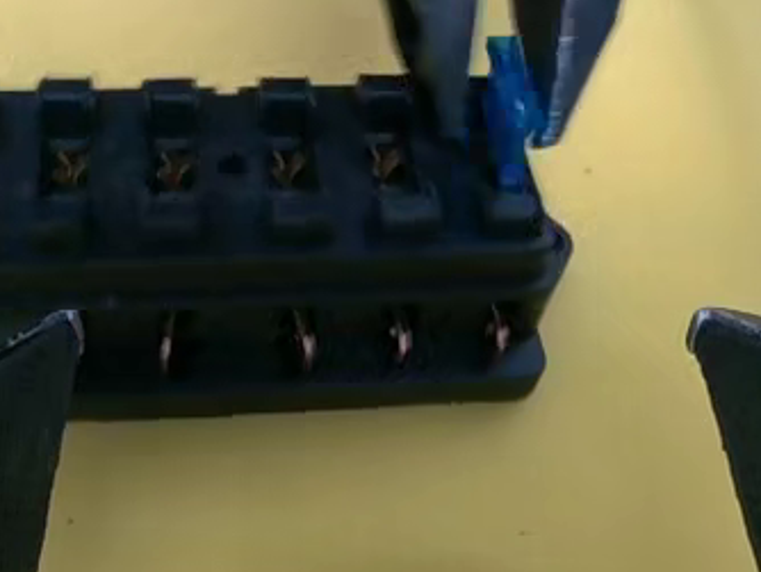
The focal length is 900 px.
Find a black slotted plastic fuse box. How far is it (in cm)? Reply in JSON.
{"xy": [283, 244], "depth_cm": 12.5}
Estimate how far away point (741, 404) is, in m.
0.092
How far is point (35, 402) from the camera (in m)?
0.087
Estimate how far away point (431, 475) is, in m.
0.137
